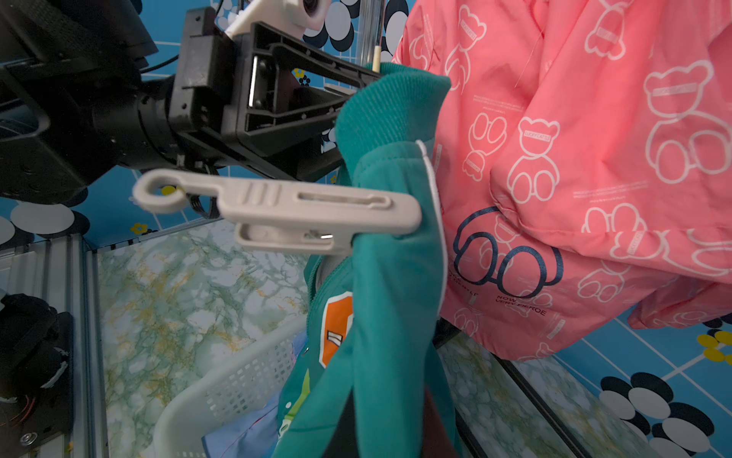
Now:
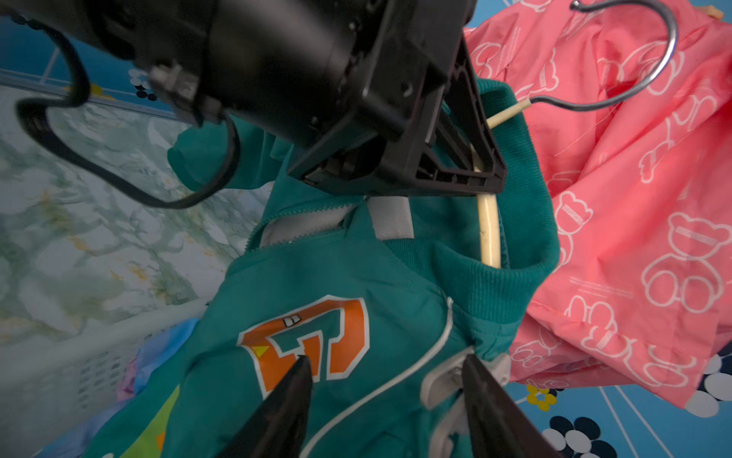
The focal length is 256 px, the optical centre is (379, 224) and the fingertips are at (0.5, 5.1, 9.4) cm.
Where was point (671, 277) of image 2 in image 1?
[675, 146]
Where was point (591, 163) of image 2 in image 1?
[541, 77]
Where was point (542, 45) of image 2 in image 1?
[445, 15]
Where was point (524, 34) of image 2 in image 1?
[432, 15]
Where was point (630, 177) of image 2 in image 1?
[587, 66]
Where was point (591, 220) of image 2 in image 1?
[564, 130]
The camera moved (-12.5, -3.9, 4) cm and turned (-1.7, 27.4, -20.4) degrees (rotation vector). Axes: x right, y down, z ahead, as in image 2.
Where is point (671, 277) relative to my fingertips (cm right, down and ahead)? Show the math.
In image 1: (675, 146)
Lens distortion: small
Without the rotation = (675, 146) rotated by (1.7, -27.4, 20.4) degrees = (489, 221)
Disparity in x = 489 - 671 = -182 px
Pixels from centre = 489 - 379 = 110 px
Depth = (focal length · move right - pixels from centre · move ahead) / disparity = (256 · (-12.5) - 110 · 4) / (-182) = (-3200 - 440) / (-182) = -3640 / (-182) = 20.0 cm
Right of the camera = (x - centre x) · depth / focal length = (671 - 379) · 20.0 / 256 = 22.8 cm
Down from the camera = (y - centre y) · depth / focal length = (277 - 224) · 20.0 / 256 = 4.1 cm
From the fingertips = (right, down, depth) - fingertips = (22.8, 4.1, 20.0) - (0.5, 5.1, 9.4) = (22.3, -1.0, 10.6) cm
Between the fingers? no
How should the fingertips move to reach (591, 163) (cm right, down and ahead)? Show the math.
In image 1: (541, 77)
Lens distortion: small
Without the rotation = (541, 77) rotated by (1.7, -27.4, 20.4) degrees = (437, 130)
Disparity in x = 437 - 591 = -154 px
Pixels from centre = 437 - 379 = 58 px
Depth = (focal length · move right - pixels from centre · move ahead) / disparity = (256 · (-12.5) - 58 · 4) / (-154) = (-3200 - 232) / (-154) = -3432 / (-154) = 22.3 cm
Right of the camera ≈ 18.4 cm
Down from the camera ≈ -4.9 cm
From the fingertips = (right, down, depth) - fingertips = (18.4, -4.9, 22.3) - (0.5, 5.1, 9.4) = (17.9, -10.0, 12.9) cm
Between the fingers? no
